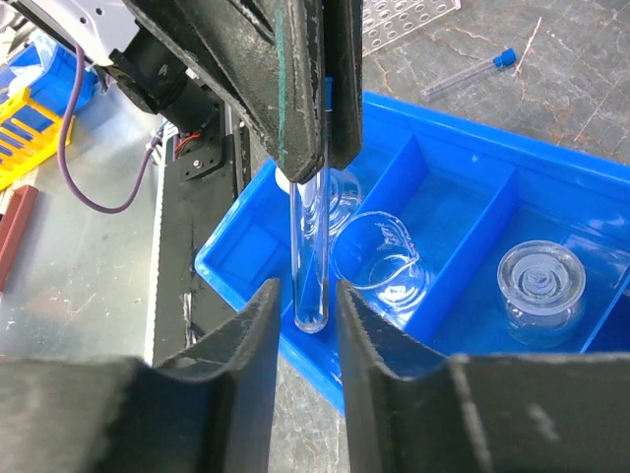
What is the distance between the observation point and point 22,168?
2.521 feet

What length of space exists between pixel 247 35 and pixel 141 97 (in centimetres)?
39.6

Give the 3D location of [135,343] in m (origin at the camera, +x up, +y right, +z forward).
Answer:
(-0.120, -0.202, 0.435)

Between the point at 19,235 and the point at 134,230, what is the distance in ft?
1.008

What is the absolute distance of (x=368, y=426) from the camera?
0.207ft

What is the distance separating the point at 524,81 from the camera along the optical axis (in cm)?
34.2

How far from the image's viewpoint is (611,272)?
0.250 meters

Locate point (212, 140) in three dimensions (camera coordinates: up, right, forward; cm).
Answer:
(12.8, -13.4, 50.8)

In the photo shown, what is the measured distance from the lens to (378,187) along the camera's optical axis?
298 mm

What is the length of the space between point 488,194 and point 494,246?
43 mm

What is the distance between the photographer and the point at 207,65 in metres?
0.113

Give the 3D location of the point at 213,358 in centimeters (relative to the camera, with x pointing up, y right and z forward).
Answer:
(-2.4, -2.0, 7.7)

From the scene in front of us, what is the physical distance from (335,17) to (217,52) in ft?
0.123

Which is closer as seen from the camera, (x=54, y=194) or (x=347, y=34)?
(x=347, y=34)

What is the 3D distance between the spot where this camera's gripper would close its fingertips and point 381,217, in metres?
0.143

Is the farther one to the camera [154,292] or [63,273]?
[63,273]

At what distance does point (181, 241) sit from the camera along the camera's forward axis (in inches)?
18.33

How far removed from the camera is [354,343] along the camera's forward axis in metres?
0.087

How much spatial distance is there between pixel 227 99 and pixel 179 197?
1.357 feet

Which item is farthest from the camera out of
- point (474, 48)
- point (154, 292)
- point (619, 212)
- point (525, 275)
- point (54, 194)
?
point (54, 194)

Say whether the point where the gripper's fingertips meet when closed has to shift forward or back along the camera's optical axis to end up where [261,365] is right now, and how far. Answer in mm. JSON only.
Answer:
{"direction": "back", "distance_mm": 64}

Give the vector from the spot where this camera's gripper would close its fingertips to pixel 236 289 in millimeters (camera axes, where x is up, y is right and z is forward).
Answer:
(-19, -57, 147)

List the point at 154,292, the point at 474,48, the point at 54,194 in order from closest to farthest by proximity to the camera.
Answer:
the point at 474,48 → the point at 154,292 → the point at 54,194

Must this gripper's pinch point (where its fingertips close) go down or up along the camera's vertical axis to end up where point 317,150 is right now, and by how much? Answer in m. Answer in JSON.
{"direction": "up", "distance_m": 0.045}

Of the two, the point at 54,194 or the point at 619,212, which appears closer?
the point at 619,212

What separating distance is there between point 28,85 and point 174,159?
39.5 centimetres

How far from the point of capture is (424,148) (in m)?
0.307
